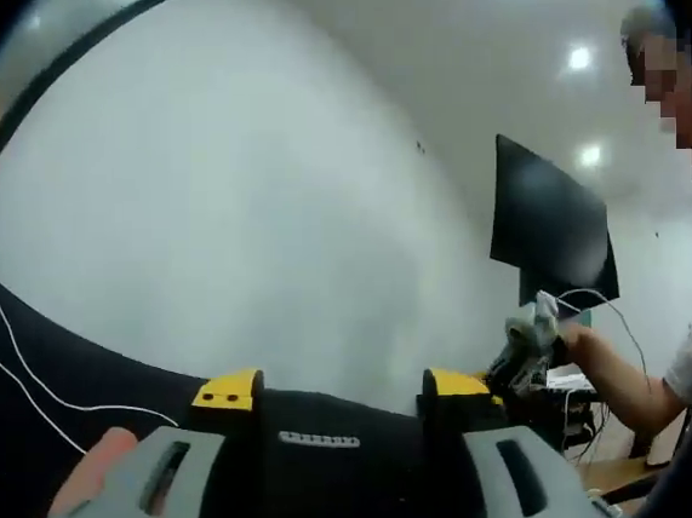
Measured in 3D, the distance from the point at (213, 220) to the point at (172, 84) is 46.1 centimeters.
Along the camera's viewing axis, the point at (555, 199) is 58.1 centimeters out.
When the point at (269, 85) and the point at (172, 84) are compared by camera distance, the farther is the point at (269, 85).
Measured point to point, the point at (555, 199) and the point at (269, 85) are 105.3 centimeters apart.
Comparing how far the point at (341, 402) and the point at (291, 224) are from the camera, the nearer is the point at (341, 402).
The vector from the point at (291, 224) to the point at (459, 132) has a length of 166.2 centimeters.
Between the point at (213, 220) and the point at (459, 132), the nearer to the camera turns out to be the point at (213, 220).
